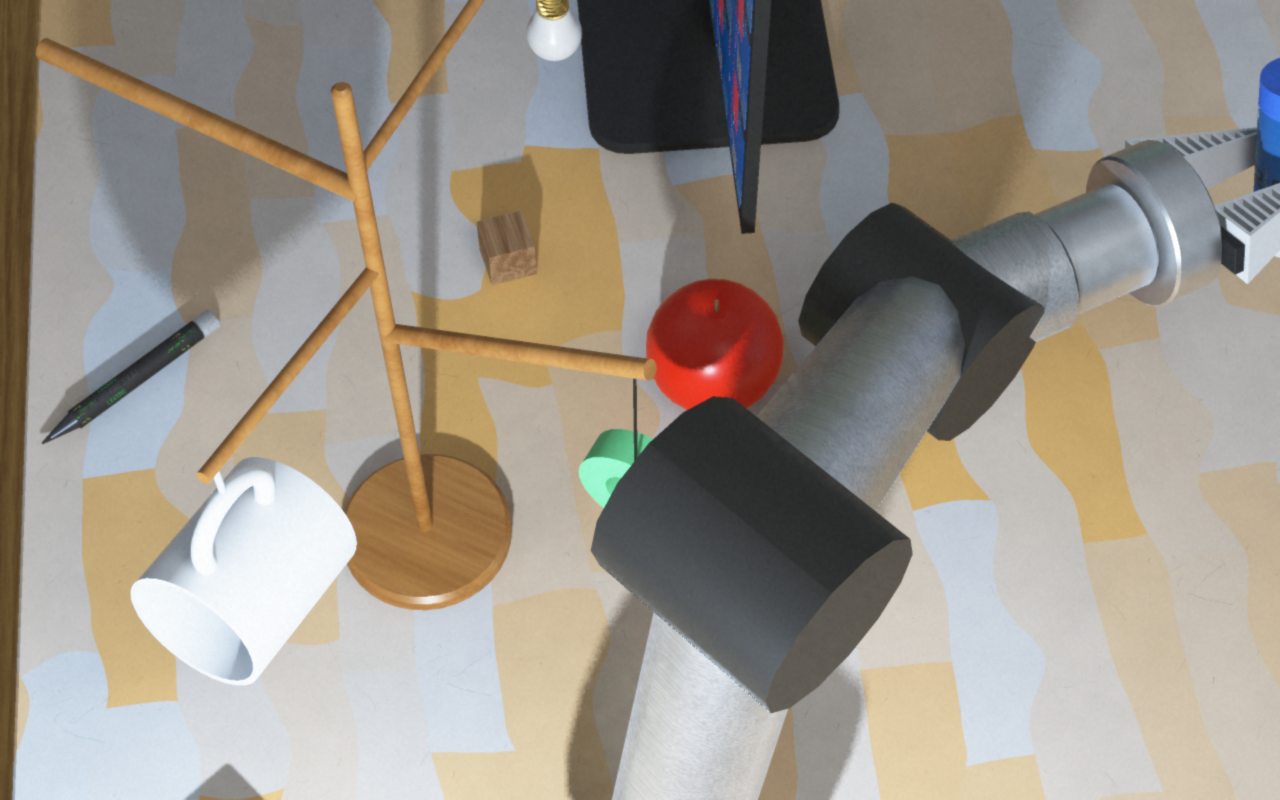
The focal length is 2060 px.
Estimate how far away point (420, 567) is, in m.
1.199
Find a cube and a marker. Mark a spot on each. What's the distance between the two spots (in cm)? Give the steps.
Cube: at (506, 247), depth ≈ 130.2 cm
Marker: at (136, 374), depth ≈ 127.3 cm
Offset in the image plane ≈ 24.1 cm
Depth offset = 130.2 - 127.3 = 2.9 cm
Straight-line distance = √(offset in the image plane² + depth offset²) = √(24.1² + 2.9²) = 24.3 cm
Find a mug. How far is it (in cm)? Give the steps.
Position in the image: (245, 570)
Opposite edges: (176, 655), (313, 483)
Size in the image = √((313 - 176)² + (655 - 483)²) = 220 px
Real size ≈ 11.0 cm
Distance = focal length × real size / size in the image = 2060 × 11.0 / 220 = 103.0 cm
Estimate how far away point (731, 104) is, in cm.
121.9
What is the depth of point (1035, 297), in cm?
98.8
